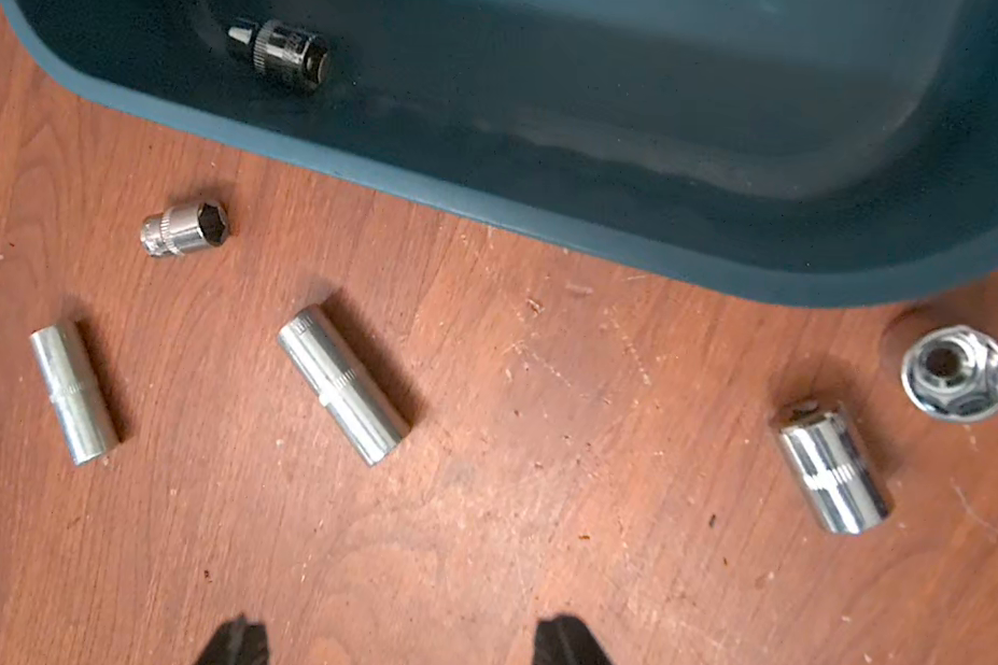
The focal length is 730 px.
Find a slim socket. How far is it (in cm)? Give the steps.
Pixel: (62, 355)
Endpoints: (50, 326), (98, 457)
Apparent size = √((98 − 50)² + (457 − 326)²) = 140 px
Real size ≈ 4.7 cm
Depth = focal length × real size ÷ apparent size = 730 × 4.7 ÷ 140 = 24.5 cm
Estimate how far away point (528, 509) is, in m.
0.21
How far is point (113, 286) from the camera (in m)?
0.26
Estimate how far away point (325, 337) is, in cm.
21.8
